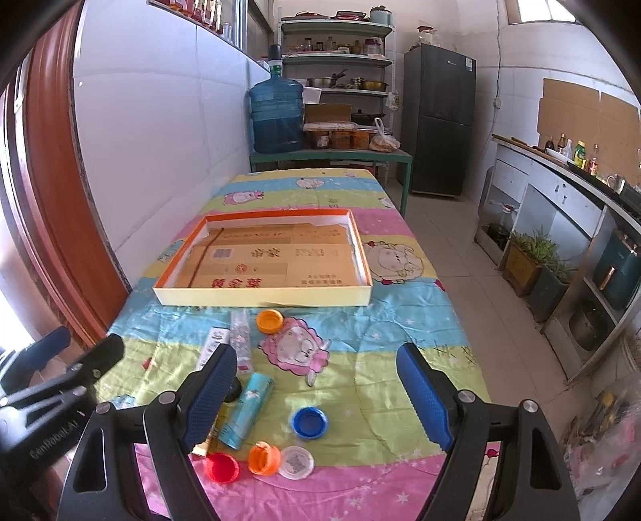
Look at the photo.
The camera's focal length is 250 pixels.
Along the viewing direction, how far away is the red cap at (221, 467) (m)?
Roughly 0.156 m from the viewpoint.

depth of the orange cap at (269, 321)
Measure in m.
It's about 0.288 m away.

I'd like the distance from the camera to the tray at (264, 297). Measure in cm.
Its depth is about 30.2 cm.

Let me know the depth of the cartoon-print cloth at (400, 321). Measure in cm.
Roughly 29.3 cm.

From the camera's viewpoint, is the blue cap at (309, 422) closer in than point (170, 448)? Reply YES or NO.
NO

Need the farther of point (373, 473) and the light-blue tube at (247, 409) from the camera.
Probably the light-blue tube at (247, 409).

